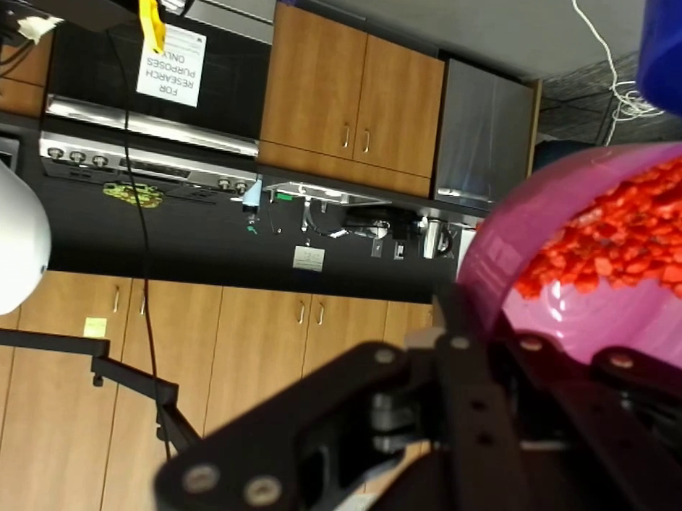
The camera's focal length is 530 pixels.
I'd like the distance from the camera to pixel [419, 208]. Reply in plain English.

From the viewpoint of this photo, pixel [419, 208] is 2.37 metres away.

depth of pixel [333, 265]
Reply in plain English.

The image puts pixel [333, 265] at a depth of 2.66 metres.

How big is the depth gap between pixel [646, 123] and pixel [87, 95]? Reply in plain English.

The camera's distance to pixel [646, 123] is greater than its distance to pixel [87, 95] by 0.89 metres.

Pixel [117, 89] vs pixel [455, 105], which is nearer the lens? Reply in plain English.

Pixel [117, 89] and pixel [455, 105] differ in depth, and the closer of them is pixel [117, 89].

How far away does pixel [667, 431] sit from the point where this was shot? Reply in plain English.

Seen from the camera, pixel [667, 431] lies at a depth of 0.11 metres.

